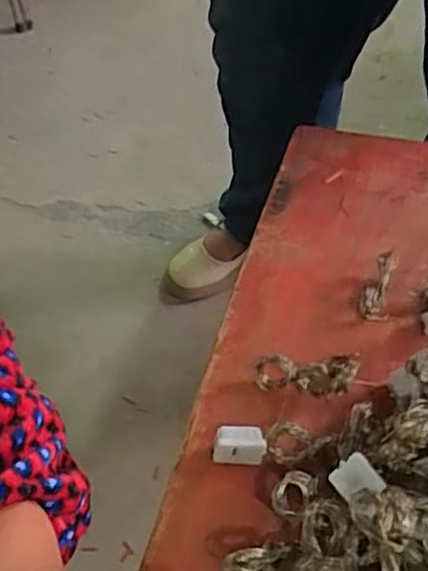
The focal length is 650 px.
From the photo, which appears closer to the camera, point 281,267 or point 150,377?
point 281,267

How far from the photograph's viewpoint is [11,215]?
125.0 centimetres

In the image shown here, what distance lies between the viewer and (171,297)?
3.689 feet

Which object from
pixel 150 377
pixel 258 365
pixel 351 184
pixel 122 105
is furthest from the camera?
pixel 122 105

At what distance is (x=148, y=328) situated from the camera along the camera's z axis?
1.071 meters

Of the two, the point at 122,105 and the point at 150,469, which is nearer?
the point at 150,469

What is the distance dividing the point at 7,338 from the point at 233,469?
0.147 metres

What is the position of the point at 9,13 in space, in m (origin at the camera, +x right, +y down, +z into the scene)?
(-0.525, -0.686, 1.714)

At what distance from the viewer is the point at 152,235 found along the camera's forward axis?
122.7cm

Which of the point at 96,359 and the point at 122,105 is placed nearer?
the point at 96,359

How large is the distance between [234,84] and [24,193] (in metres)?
0.651

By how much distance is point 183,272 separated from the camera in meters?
1.129

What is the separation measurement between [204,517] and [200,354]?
0.689 m

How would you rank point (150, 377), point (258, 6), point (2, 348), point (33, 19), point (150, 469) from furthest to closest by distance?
point (33, 19) > point (150, 377) > point (150, 469) > point (258, 6) > point (2, 348)

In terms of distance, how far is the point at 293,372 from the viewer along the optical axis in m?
0.384

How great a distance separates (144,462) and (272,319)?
1.865ft

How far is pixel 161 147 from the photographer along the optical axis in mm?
1433

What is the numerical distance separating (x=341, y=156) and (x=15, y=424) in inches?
13.90

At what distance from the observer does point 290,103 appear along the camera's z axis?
30.59 inches

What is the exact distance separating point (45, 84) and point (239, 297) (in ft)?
4.204

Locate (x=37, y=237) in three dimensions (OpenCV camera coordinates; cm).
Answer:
(-33.1, -8.8, 121.5)

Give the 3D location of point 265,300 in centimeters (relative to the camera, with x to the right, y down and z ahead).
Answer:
(3.4, 1.1, 44.4)

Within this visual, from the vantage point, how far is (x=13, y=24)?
1.684 meters
